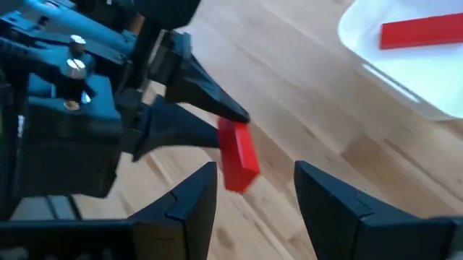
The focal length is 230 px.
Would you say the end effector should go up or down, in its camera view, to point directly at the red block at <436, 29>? up
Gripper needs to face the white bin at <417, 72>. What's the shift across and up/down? 187 mm right, 27 mm up
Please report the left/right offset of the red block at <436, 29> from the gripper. 194 mm right
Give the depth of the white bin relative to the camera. about 253 mm
